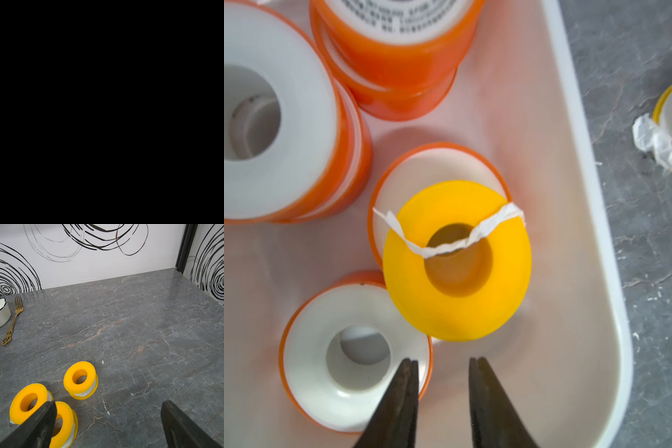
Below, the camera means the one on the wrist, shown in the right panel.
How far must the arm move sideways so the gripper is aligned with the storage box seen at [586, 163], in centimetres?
right by 4.9
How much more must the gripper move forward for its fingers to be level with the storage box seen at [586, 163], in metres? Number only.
0.023
